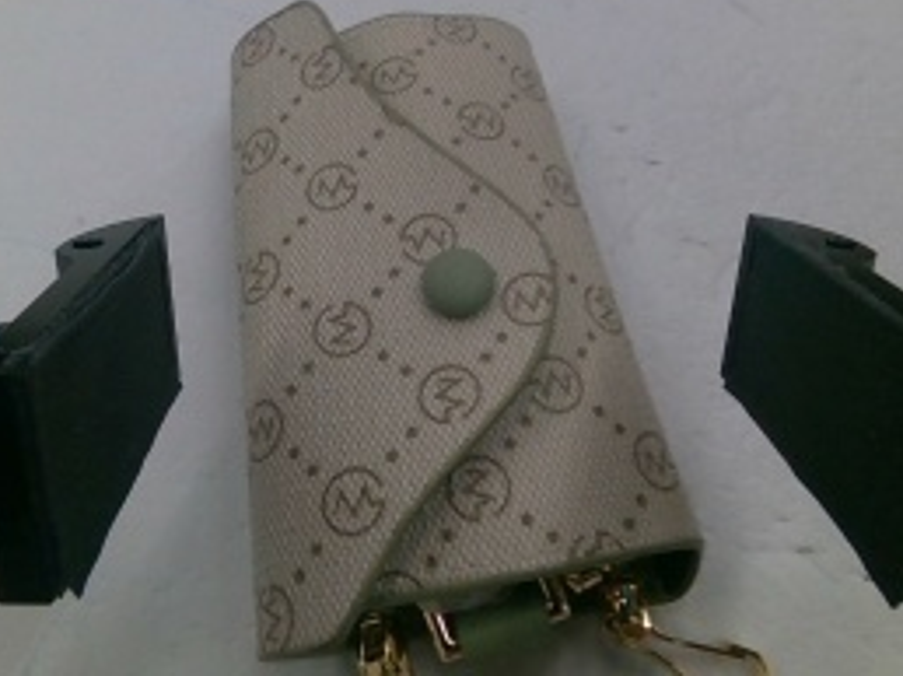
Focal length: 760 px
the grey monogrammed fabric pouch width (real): 60 millimeters
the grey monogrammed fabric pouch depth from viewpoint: 103 millimeters
